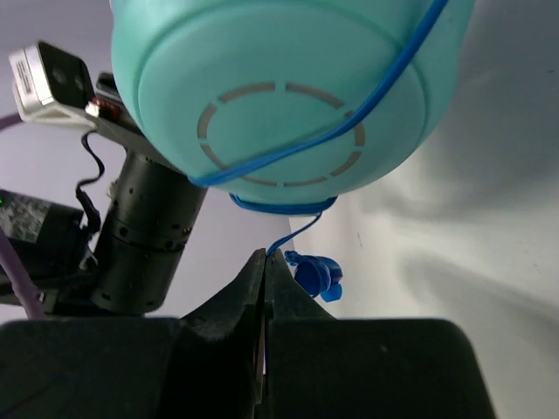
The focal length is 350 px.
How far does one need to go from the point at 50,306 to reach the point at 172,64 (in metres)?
0.20

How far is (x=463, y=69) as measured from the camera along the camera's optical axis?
0.11 meters

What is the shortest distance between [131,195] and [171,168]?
0.03m

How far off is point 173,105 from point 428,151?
106mm

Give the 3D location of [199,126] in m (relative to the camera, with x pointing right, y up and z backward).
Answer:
(-0.021, 0.022, -0.089)

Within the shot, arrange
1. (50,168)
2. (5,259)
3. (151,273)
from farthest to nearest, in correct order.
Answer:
(50,168)
(151,273)
(5,259)

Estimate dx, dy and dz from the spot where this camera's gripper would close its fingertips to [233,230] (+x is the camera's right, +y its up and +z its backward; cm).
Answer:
(-9.9, -2.1, -61.2)

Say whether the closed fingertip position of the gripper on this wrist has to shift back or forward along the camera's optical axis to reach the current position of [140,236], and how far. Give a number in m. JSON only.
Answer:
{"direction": "forward", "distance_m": 0.068}

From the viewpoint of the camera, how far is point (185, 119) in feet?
0.29

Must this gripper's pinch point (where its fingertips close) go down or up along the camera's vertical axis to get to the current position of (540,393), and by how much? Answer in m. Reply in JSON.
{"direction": "down", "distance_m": 0.039}

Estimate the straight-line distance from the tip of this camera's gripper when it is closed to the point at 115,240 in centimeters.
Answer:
12.0

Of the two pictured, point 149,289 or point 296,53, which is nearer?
point 296,53

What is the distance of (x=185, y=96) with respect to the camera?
8.1cm

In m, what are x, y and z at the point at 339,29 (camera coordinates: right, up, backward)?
(0.011, 0.035, -0.066)

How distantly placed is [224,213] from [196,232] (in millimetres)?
75

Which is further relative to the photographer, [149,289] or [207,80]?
[149,289]

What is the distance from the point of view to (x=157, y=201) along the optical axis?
213 millimetres

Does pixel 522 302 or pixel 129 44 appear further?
pixel 522 302

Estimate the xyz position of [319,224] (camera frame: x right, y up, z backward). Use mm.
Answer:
(45, -15, -410)

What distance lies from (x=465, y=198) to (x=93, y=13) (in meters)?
0.83

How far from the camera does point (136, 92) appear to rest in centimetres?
8.3

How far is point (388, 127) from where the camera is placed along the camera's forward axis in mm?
86

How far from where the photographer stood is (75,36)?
0.70m

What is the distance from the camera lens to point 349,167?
0.321 feet

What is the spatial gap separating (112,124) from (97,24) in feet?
2.18

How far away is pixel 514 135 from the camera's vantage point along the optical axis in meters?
0.10

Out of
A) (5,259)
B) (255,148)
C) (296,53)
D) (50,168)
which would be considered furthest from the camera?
(50,168)
